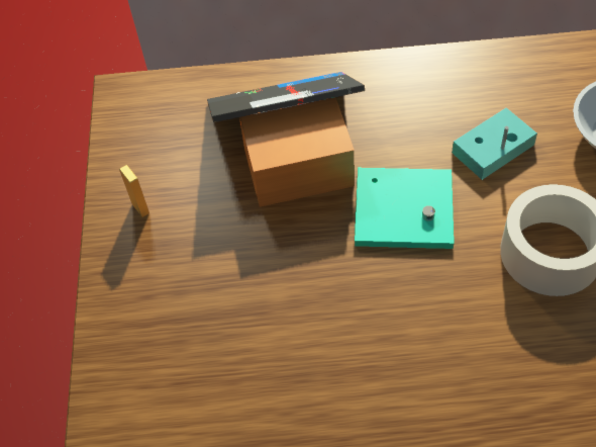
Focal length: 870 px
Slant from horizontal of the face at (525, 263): 89°
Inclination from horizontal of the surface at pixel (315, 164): 90°
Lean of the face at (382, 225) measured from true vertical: 90°
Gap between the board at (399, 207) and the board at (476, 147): 2.1 cm
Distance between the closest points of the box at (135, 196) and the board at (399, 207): 21.9 cm
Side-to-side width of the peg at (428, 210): 1.3 cm
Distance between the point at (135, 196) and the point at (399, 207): 27.2 cm
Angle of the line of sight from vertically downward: 35°
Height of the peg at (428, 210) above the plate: 0.9 cm
